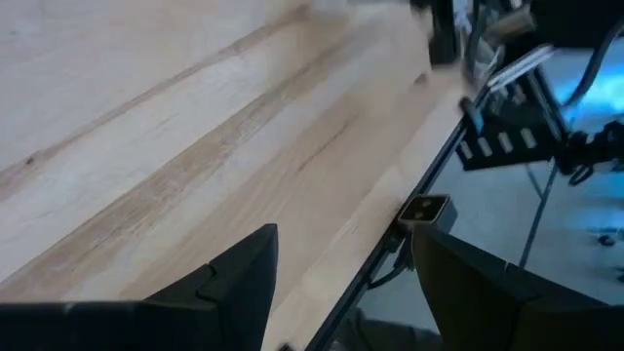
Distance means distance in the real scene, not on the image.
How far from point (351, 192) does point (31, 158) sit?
0.236 meters

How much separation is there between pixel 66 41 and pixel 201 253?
0.157 m

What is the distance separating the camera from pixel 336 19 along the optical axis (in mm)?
330

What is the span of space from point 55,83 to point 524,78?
0.665 m

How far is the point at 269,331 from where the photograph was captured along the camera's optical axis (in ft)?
0.788

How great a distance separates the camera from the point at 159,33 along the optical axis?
224 millimetres

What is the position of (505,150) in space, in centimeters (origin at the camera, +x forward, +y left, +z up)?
(66.4, -40.4, 6.0)

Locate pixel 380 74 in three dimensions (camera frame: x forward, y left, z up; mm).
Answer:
(359, -75, 119)

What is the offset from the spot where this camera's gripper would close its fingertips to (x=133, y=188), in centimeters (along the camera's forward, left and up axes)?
(9.2, 12.7, 1.3)

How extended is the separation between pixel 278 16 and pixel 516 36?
1.276 ft

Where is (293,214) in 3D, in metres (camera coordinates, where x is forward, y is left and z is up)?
(0.266, 0.017, -0.030)

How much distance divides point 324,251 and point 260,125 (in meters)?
0.121

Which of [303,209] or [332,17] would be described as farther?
[332,17]

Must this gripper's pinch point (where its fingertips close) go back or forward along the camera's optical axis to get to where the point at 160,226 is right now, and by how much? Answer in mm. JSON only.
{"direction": "forward", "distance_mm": 98}

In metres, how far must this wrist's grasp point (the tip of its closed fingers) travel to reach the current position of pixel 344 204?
0.190

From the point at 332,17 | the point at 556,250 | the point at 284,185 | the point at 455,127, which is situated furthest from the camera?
the point at 556,250

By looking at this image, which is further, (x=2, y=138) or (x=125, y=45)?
(x=125, y=45)

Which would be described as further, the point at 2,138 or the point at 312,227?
the point at 312,227

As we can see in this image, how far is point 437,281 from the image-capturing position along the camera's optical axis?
3.48 inches

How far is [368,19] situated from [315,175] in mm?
204

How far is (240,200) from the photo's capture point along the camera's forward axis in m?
0.241

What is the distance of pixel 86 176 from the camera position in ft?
0.618

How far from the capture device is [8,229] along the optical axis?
166 mm

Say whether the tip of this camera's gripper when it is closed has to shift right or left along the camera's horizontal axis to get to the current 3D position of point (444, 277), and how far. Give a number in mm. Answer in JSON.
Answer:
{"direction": "right", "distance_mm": 25}

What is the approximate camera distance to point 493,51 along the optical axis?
499 millimetres

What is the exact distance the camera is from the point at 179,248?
8.37 inches

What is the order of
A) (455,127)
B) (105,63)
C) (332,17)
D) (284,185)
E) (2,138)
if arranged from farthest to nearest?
1. (455,127)
2. (332,17)
3. (284,185)
4. (105,63)
5. (2,138)
